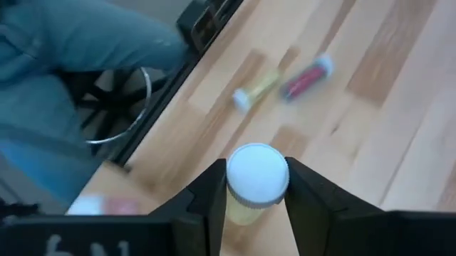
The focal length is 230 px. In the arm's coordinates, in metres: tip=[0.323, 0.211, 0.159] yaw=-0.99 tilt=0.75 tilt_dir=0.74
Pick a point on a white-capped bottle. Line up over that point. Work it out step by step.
White-capped bottle: at (254, 180)
Spot straight below the gripper: (253, 169)
Gap right in the picture ≈ 0.002 m
Gap up in the picture ≈ -0.008 m
Picture right, in the arm's axes = (cos(yaw), sin(yaw)) = (cos(-0.99), sin(-0.99)) = (0.549, -0.836)
Picture up, in the arm's axes = (-sin(yaw), cos(yaw)) = (0.836, 0.549)
Move = gap right × picture right + gap up × picture up = 0.002 × (0.549, -0.836) + (-0.008) × (0.836, 0.549) = (-0.006, -0.006) m
New position = tip + move = (0.323, 0.211) + (-0.006, -0.006) = (0.317, 0.205) m
Distance to move = √((-0.006)² + (-0.006)²) = 0.008 m
Lined up before moving (within 0.02 m)? 0.008 < 0.02, so yes
